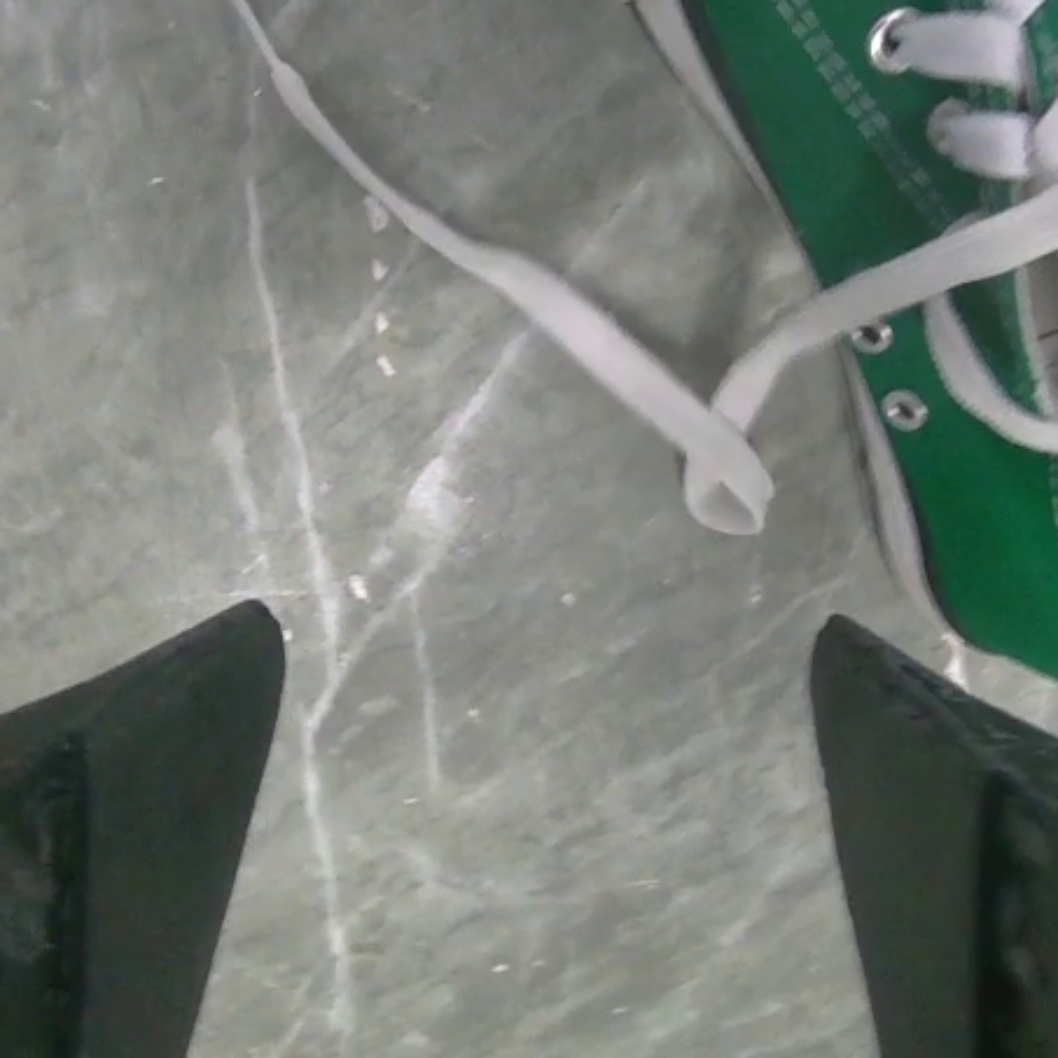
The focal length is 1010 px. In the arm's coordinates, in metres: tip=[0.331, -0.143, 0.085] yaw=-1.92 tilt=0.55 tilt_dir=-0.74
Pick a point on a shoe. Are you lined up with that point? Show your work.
Shoe: pixel (907, 71)
Where the gripper would land: (479, 451)
Error right in the image ≈ 0.066 m
Error up in the image ≈ 0.077 m
Image right, in the arm's axes = (cos(yaw), sin(yaw)) = (cos(-1.92), sin(-1.92)) = (-0.342, -0.940)
Image up, in the arm's axes = (-sin(yaw), cos(yaw)) = (0.940, -0.342)
Move = error right * image right + error up * image up = 0.066 * (-0.342, -0.940) + 0.077 * (0.940, -0.342) = (0.050, -0.088) m
Goal = tip + move = (0.331, -0.143) + (0.050, -0.088) = (0.381, -0.231) m
Distance to move = sqrt(0.050^2 + (-0.088)^2) = 0.101 m
Lined up (within 0.02 m)? 0.101 >= 0.02, so no
